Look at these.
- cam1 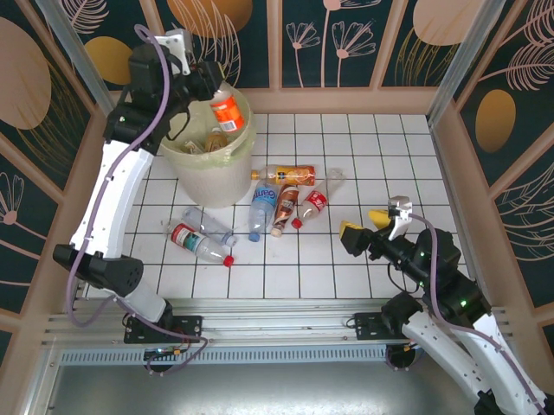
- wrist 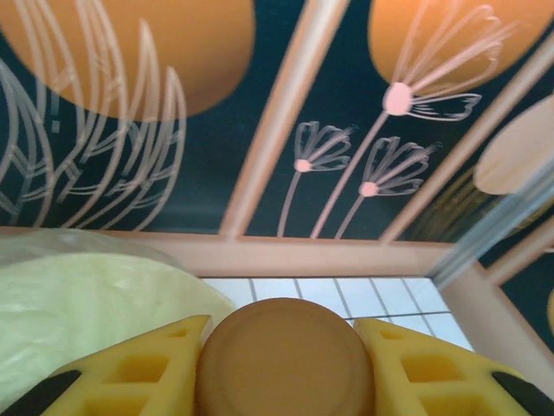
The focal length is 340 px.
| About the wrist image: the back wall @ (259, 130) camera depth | 44.8 centimetres |
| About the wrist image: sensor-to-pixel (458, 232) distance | 79.8 centimetres |
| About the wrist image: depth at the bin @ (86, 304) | 29.6 centimetres |
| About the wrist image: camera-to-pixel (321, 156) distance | 51.0 centimetres |
